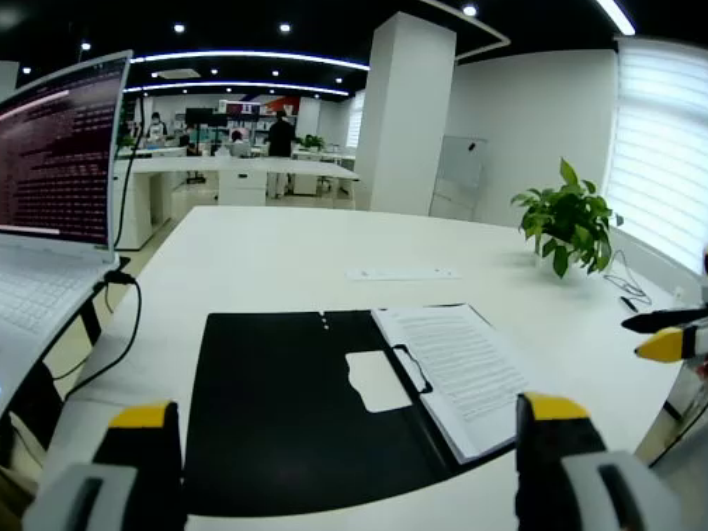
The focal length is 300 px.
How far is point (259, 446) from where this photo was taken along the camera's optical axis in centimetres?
23.6

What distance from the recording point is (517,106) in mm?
2342

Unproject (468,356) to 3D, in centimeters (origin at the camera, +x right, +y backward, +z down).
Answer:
(14.9, -35.2, 11.7)

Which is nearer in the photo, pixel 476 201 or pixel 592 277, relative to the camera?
pixel 592 277

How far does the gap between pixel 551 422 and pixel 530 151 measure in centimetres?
301.8

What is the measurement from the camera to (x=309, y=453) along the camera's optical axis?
23.5 cm

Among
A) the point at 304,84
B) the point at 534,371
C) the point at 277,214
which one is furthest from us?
the point at 304,84

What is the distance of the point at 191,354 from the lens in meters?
0.345

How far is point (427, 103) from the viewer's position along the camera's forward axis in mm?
2498

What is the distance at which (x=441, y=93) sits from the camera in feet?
8.150

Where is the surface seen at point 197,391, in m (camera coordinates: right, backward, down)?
(-0.183, -0.289, 0.148)

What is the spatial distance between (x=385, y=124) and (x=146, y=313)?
2.592m

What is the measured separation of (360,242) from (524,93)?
278.4 centimetres

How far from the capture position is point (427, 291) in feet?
1.674

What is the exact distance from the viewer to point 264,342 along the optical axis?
38.5cm

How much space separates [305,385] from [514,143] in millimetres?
3067

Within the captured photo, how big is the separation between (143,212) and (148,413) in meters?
3.035

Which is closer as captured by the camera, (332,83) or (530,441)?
(530,441)

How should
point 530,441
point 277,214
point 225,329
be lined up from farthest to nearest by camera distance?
point 277,214 > point 225,329 > point 530,441

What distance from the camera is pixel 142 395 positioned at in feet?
0.870

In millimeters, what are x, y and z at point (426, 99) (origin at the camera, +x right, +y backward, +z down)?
(706, -2479, -1610)

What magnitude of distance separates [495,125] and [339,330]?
124.70 inches

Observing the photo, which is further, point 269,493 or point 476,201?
point 476,201
